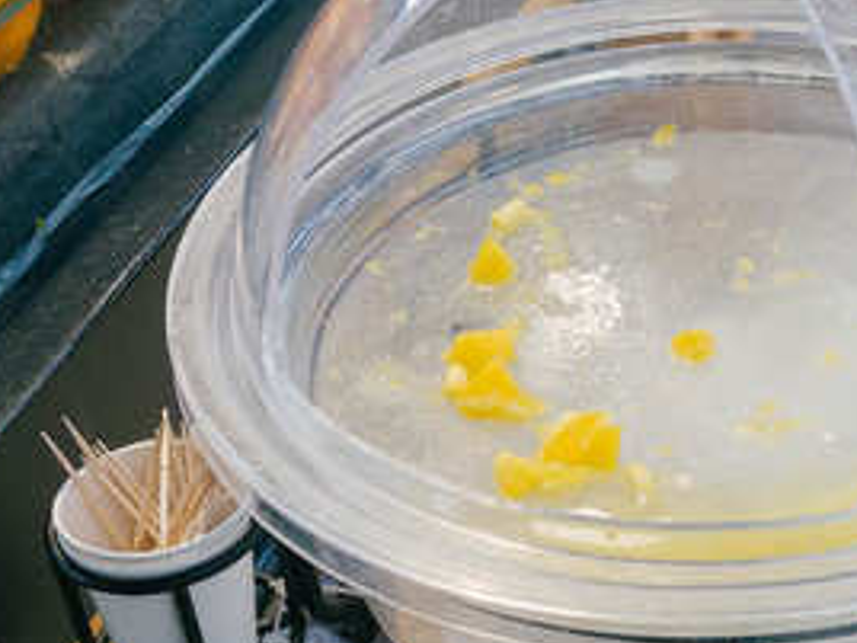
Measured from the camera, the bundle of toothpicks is 88.7 cm away.
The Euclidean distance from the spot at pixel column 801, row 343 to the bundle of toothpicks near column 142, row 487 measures 21.7 cm.
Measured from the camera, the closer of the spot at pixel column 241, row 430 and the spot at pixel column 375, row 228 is the spot at pixel column 241, row 430.
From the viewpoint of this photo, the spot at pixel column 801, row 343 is 90.0 cm away.
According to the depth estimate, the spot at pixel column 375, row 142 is 100.2 cm from the camera.
